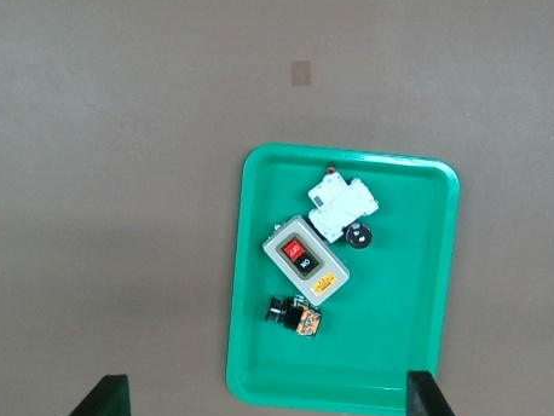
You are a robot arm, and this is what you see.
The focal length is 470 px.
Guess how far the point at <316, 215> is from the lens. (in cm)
56.0
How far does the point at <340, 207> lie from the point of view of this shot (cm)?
55.7
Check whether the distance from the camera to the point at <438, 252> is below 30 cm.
Nope.
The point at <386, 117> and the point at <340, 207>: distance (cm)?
12.8
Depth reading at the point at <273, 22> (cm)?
56.8
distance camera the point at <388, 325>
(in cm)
60.3
